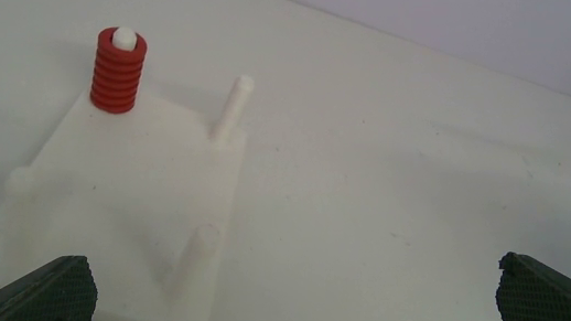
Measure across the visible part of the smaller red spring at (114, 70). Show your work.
Actual span ≈ 2.8 cm
Opposite edges: (95, 67), (140, 74)
Apparent span = sqrt((140 - 95)^2 + (74 - 67)^2) = 46 px
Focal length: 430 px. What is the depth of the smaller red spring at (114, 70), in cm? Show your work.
Depth = focal length * actual span / apparent span = 430 * 2.8 / 46 = 26.2 cm
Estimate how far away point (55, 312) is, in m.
0.082
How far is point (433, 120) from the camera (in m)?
0.497
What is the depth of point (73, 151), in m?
0.265
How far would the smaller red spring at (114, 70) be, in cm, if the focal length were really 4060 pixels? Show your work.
Depth = focal length * actual span / apparent span = 4060 * 2.8 / 46 = 247.1 cm
